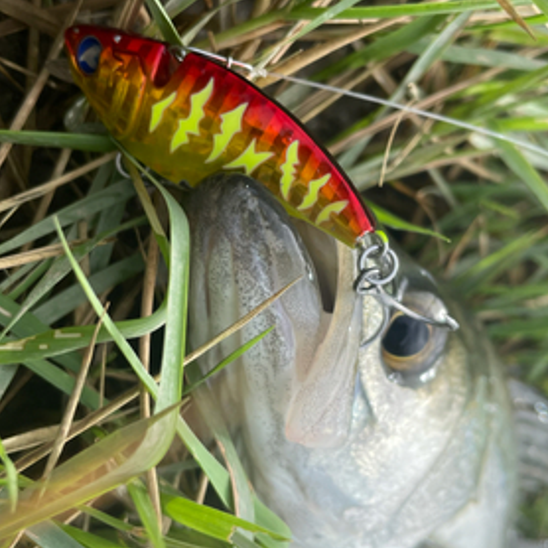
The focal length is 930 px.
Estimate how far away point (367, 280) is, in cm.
18.5
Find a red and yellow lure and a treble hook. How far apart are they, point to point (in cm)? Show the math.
Red and yellow lure: pixel (223, 135), depth: about 17.5 cm
Treble hook: pixel (383, 276), depth: about 18.8 cm
Difference in the image plane: about 4.1 cm
Depth difference = 18.8 - 17.5 = 1.3 cm
Straight-line distance = sqrt(difference in the image plane^2 + depth difference^2) = sqrt(4.1^2 + 1.3^2) = 4.3 cm
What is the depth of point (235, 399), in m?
0.20
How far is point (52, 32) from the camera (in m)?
0.20
